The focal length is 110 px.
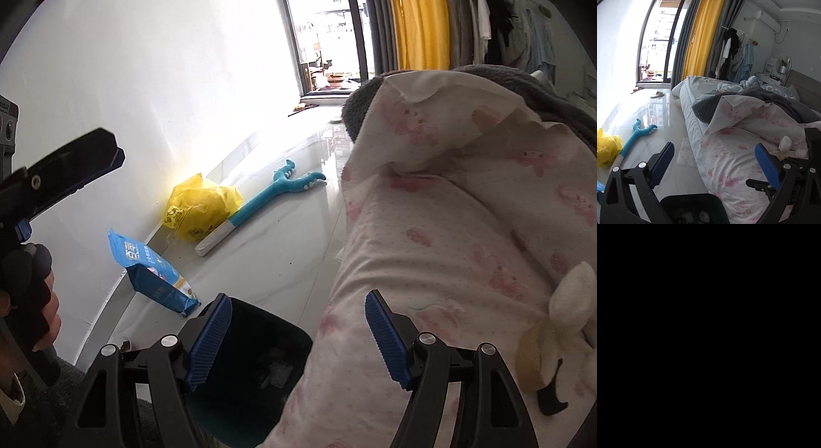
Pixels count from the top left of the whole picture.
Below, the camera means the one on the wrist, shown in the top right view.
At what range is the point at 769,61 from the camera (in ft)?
7.212

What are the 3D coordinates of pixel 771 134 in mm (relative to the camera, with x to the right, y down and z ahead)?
(253, 88, 369)

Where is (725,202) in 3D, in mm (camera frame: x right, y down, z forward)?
(48, 291, 246)

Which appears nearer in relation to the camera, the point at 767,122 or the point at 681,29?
the point at 767,122

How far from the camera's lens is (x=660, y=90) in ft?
5.902

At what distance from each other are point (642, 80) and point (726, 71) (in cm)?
172.3

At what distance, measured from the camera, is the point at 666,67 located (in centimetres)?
187.8

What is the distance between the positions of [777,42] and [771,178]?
316.5cm

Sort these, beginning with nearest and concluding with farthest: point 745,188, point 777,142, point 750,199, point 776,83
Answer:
point 750,199 < point 745,188 < point 777,142 < point 776,83

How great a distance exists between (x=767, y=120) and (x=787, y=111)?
0.608ft

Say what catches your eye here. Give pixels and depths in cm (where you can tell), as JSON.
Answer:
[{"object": "pink patterned quilt", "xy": [741, 155], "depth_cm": 29.8}, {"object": "bed", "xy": [690, 103]}, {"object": "glossy tiled floor", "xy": [659, 121], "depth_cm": 105.2}]

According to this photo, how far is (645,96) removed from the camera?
58.04 inches

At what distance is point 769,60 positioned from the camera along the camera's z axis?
2.199 m

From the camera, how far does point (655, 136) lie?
844 millimetres

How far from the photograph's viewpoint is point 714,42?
1621 mm

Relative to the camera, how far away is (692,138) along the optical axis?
572 millimetres

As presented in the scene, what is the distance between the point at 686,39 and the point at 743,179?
1.894 m

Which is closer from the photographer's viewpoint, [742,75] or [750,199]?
[750,199]
